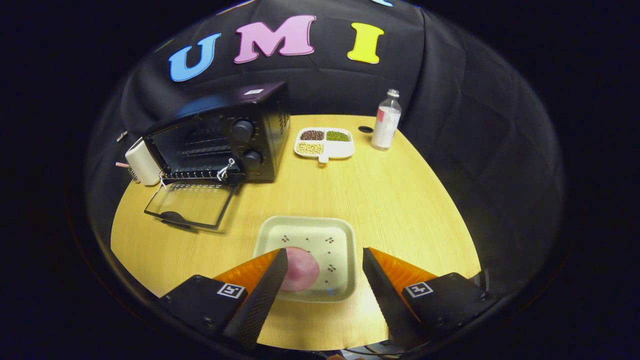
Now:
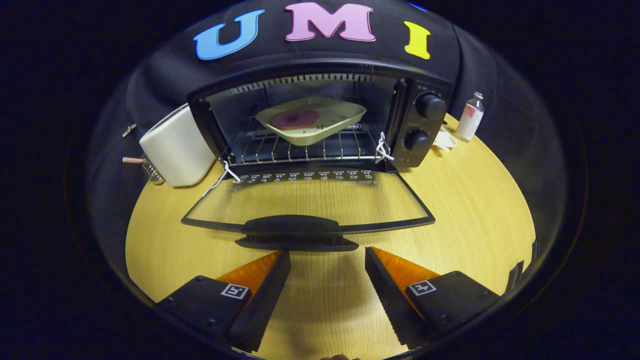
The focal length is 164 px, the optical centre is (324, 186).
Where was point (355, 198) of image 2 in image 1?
[219, 200]
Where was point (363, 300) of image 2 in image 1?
[202, 264]
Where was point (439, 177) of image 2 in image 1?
[299, 186]
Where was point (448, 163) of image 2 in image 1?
[325, 173]
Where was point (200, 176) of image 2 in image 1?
[158, 180]
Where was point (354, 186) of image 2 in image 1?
[223, 191]
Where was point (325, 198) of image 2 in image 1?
[204, 198]
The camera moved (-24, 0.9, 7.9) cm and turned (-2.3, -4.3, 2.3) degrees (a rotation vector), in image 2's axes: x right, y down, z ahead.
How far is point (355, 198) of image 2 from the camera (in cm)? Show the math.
Match in image 1: (219, 200)
Lens distortion: too large to triangulate
Estimated depth ≈ 23.0 cm
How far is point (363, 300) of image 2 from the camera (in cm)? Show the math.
Match in image 1: (202, 264)
Lens distortion: too large to triangulate
Estimated depth ≈ 14.0 cm
